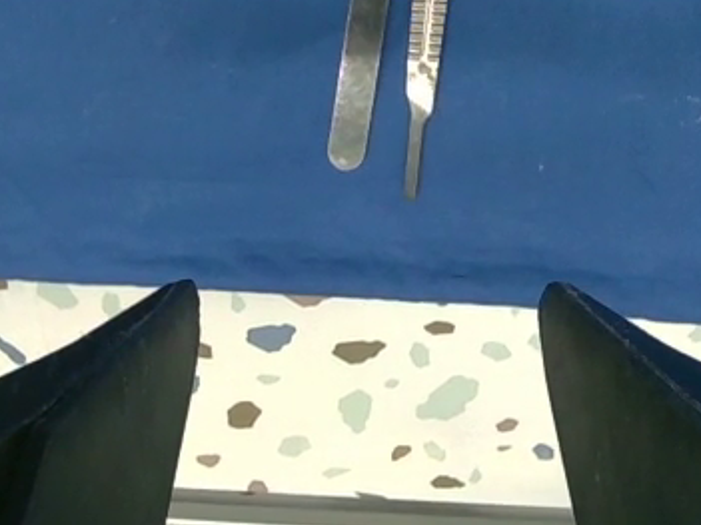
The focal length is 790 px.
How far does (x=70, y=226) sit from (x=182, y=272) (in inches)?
1.53

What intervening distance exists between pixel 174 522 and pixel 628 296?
22.1 cm

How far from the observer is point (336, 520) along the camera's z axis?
0.344 metres

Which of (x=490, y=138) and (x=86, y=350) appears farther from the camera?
(x=490, y=138)

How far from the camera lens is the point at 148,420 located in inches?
4.66

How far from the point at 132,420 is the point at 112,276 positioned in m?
0.162

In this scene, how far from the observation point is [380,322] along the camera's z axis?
282mm

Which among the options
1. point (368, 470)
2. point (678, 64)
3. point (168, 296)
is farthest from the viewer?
point (368, 470)

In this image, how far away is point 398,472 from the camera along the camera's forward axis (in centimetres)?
32.5

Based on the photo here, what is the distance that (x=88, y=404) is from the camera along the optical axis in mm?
95

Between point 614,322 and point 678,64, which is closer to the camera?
point 614,322

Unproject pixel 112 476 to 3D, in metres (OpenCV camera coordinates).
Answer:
(-0.031, 0.027, 0.104)

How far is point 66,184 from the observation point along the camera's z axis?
24.9 cm

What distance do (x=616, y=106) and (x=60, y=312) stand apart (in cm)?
20.5

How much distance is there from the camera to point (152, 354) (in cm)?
12.0

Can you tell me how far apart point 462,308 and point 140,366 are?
0.576 feet

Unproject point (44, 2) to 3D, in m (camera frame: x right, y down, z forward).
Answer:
(-0.086, -0.073, 0.217)

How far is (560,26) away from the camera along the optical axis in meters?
0.206

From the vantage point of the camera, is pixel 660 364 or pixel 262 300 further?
pixel 262 300

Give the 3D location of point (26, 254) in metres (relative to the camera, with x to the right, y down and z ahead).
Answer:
(-0.108, -0.003, 0.266)

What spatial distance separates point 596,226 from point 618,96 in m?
0.041

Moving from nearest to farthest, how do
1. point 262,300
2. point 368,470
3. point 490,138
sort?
point 490,138
point 262,300
point 368,470

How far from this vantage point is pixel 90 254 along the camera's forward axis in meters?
0.262
